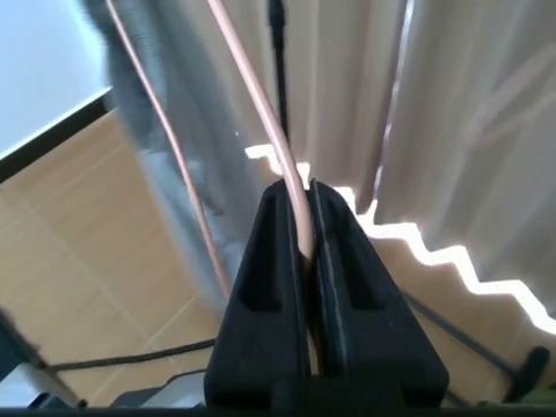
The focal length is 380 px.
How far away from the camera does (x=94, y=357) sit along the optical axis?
114.9cm

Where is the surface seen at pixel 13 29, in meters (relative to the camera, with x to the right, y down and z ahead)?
(-1.041, -0.705, 1.455)

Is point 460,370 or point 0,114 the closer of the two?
point 460,370

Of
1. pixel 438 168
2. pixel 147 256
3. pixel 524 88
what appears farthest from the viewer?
pixel 147 256

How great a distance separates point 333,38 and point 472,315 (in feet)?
2.778

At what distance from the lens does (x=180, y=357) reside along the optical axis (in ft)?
3.664

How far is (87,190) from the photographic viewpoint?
150.3 centimetres

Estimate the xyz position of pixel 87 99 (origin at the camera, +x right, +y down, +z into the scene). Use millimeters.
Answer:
(-942, -542, 1844)

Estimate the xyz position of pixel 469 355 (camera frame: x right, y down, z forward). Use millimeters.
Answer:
(525, 401, 1023)

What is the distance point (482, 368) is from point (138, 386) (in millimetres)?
962

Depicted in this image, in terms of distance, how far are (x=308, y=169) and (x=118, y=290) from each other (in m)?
0.764

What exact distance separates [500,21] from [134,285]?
1209mm

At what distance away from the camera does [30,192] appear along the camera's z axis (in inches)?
60.40

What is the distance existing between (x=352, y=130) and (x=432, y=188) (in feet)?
0.879

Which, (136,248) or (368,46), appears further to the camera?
(136,248)

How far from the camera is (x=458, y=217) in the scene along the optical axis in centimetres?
104.3

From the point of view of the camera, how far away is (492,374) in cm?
99.0

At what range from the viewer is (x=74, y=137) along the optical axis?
66.28 inches

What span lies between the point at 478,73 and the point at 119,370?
1210mm

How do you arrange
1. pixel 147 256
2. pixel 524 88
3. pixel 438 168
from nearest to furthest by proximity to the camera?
pixel 524 88, pixel 438 168, pixel 147 256

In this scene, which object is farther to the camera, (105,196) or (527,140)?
(105,196)

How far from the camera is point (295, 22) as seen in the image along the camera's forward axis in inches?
36.01

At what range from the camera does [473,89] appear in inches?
29.97
